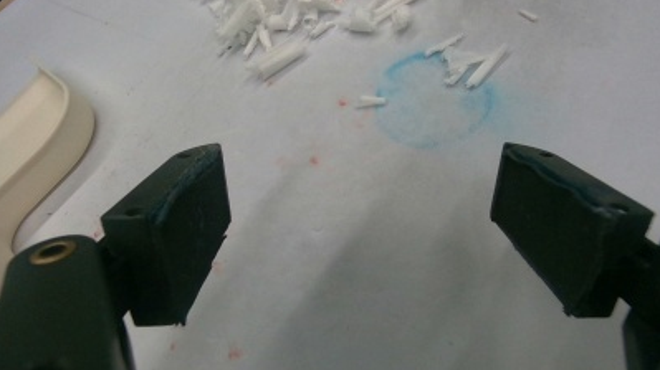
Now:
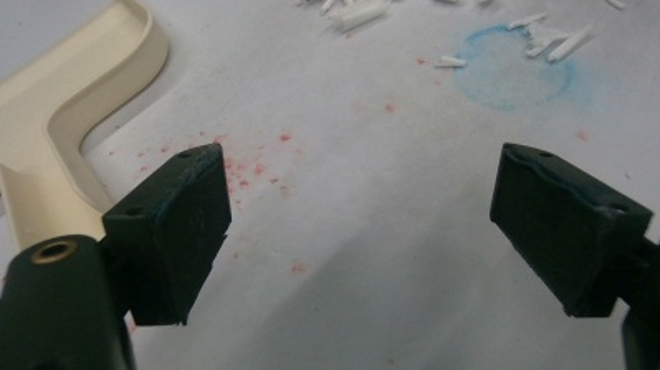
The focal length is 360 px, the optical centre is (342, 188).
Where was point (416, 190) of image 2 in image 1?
[345, 251]
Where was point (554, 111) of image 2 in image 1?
[477, 143]
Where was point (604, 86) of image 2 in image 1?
[524, 109]
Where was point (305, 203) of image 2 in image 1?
[237, 279]
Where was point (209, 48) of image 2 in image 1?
[135, 114]
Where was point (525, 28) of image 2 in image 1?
[442, 54]
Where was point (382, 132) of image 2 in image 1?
[309, 189]
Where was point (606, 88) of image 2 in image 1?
[526, 111]
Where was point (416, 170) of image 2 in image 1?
[344, 228]
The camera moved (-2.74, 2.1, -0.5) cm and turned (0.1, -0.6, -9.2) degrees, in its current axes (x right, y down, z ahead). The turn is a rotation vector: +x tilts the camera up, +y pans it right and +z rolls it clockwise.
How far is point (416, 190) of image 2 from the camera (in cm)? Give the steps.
In image 1: (345, 251)
Lens distortion: small
Corrected for the turn = (345, 251) rotated by (-0.1, 0.6, 9.2) degrees = (339, 252)
Disparity in x = 339 - 416 = -77 px
Pixels from centre = 339 - 342 = -3 px
Depth = (focal length * move right - pixels from centre * move ahead) / disparity = (360 * (-2.74) - (-3) * (-0.5)) / (-77) = (-986.4 - 1.5) / (-77) = -987.9 / (-77) = 12.8 cm
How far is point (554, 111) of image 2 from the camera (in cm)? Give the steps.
In image 1: (477, 143)
Lens distortion: small
Corrected for the turn = (477, 143) rotated by (-0.1, 0.6, 9.2) degrees = (487, 166)
Disparity in x = 487 - 554 = -67 px
Pixels from centre = 487 - 342 = 145 px
Depth = (focal length * move right - pixels from centre * move ahead) / disparity = (360 * (-2.74) - 145 * (-0.5)) / (-67) = (-986.4 - (-72.5)) / (-67) = -913.9 / (-67) = 13.6 cm
